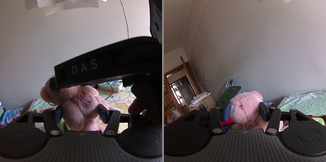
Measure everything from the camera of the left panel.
- Which has more distance from the camera: the spot at (33, 59) or the pink plush bear at (80, 103)?
- the spot at (33, 59)
- what is distance of the spot at (29, 69) to the camera
No need to be exact. Write numbers in words.
- sixty centimetres
- Tell me the distance between the camera and the spot at (143, 23). No need to be exact. Write numbers in words.
- fifty-eight centimetres
- Who's farther from the camera here, the spot at (52, 49) or the spot at (125, 101)?
- the spot at (52, 49)
- What's the range from the camera to the spot at (145, 21)? No need to be exact. Write numbers in words.
- fifty-seven centimetres
- How far back from the lens is the spot at (67, 27)? No need to be exact. Write numbers in words.
- fifty-four centimetres
- The pink plush bear at (80, 103) from the spot at (145, 21), distance? No need to be exact. Write numbers in words.
- ninety-four centimetres
